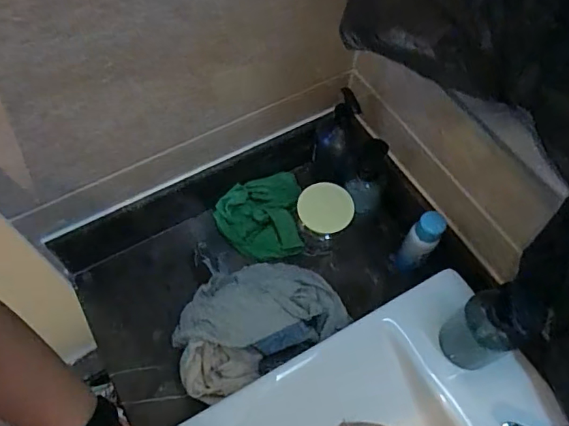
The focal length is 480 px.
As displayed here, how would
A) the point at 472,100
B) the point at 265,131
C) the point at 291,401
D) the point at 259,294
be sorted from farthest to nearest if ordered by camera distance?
the point at 265,131 > the point at 259,294 > the point at 291,401 > the point at 472,100

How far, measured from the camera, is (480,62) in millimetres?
435

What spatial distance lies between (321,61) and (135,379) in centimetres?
53.8

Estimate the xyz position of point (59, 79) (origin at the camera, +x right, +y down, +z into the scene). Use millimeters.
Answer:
(-229, -136, 485)

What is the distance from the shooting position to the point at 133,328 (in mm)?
726

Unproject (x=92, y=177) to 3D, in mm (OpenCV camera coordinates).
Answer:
(-253, -47, 626)

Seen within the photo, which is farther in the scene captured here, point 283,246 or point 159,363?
point 283,246

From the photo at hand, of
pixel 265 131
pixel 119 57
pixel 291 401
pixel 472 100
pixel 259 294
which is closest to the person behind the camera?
pixel 472 100

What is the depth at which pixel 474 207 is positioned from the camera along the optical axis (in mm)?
687

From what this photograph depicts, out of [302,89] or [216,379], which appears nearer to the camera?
[216,379]

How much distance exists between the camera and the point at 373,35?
435 millimetres

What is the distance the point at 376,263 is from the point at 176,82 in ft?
1.410

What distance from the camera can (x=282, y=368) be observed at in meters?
0.587

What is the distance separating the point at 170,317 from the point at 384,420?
1.130 feet

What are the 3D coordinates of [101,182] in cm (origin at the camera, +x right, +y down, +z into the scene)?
(-24.8, -4.2, 64.6)

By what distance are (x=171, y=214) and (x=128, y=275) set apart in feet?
0.400

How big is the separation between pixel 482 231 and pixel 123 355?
0.546 metres

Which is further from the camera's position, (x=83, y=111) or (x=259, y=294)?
(x=259, y=294)

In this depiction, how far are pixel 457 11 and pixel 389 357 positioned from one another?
1.292 ft

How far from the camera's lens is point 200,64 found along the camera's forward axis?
0.574 metres

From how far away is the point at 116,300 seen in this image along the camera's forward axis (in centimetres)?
75.2

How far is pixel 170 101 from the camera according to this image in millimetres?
594

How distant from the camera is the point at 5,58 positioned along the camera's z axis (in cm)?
43.6
